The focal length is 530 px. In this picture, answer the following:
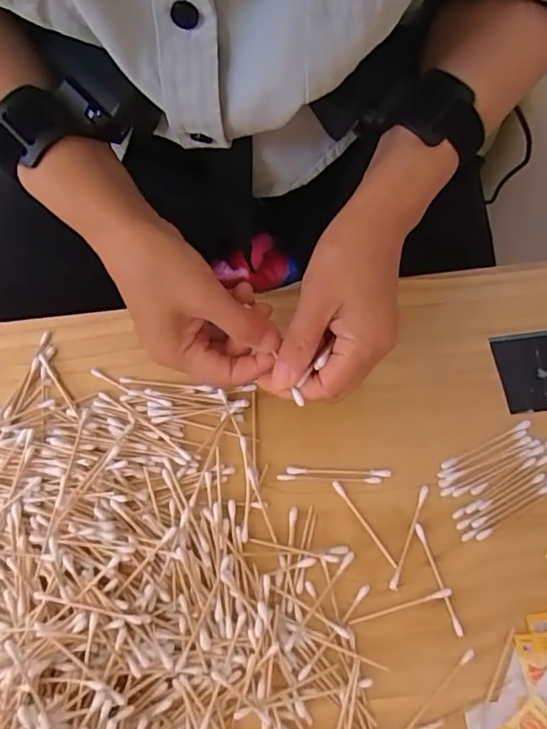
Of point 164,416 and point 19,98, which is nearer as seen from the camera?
point 19,98

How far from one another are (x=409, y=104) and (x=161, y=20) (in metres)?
0.14

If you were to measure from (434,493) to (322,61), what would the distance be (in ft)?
0.91

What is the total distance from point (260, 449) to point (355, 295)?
0.15 m

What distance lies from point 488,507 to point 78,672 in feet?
0.93

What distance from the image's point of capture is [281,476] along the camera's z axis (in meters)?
0.38

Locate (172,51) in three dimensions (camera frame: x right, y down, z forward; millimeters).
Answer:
(-48, -149, 253)

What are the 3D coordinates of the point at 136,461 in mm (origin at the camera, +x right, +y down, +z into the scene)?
(-98, 69, 379)

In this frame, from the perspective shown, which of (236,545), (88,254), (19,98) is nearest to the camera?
(19,98)

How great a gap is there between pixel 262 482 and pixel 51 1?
29.9cm

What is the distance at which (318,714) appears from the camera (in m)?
0.33

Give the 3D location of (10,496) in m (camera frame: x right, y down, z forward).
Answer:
(-0.185, 0.093, 0.374)

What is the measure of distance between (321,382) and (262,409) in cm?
10.1

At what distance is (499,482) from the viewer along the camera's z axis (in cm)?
37.1

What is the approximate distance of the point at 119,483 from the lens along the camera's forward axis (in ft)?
1.23

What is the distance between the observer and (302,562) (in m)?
0.36

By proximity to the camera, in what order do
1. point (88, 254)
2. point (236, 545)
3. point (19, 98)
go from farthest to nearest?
point (88, 254), point (236, 545), point (19, 98)

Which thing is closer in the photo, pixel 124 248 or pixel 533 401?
pixel 124 248

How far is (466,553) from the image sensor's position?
0.36 metres

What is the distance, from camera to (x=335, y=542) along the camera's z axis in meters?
0.36

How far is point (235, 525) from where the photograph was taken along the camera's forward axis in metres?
0.36

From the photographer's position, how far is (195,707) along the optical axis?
1.068 feet

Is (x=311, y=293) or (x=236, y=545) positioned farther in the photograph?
(x=236, y=545)
